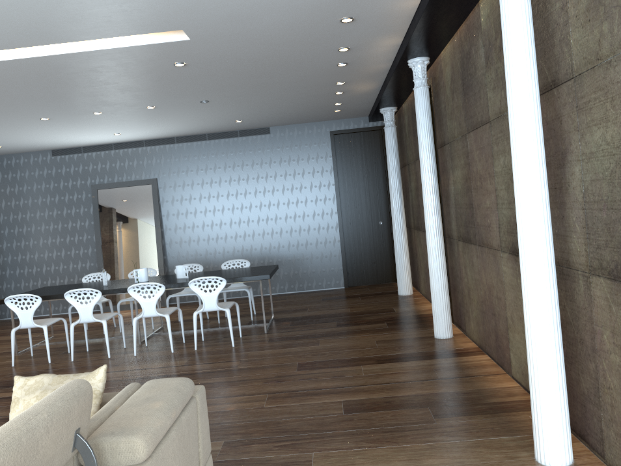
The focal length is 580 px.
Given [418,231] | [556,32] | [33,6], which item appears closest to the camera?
[556,32]

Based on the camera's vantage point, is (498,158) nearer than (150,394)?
No

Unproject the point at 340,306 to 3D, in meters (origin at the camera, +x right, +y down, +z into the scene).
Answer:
(0.44, 1.08, 8.53)

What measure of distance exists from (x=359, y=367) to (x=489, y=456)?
2.08m

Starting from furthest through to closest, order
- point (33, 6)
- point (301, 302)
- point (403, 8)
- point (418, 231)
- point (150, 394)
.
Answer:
point (301, 302), point (418, 231), point (403, 8), point (33, 6), point (150, 394)

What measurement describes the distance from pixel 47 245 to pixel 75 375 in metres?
8.30

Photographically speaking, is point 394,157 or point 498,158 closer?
point 498,158

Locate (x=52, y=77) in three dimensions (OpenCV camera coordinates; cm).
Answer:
(-252, -152, 561)

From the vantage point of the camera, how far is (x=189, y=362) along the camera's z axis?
602 cm

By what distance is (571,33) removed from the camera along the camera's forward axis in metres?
2.92

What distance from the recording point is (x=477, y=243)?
5.20 m

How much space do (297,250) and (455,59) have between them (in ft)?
18.4

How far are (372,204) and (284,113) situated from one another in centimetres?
244

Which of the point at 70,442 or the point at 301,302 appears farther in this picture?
the point at 301,302

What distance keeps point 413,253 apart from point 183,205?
4.17 meters

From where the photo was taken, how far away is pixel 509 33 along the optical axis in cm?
300

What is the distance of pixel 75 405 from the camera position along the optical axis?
1.95 m

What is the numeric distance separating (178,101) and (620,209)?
19.2 feet

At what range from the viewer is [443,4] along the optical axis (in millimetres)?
4299

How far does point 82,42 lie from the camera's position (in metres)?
4.88

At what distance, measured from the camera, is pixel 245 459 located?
350 cm

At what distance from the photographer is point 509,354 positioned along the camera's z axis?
14.9 feet

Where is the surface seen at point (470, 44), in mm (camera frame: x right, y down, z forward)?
(1325, -1556, 4768)
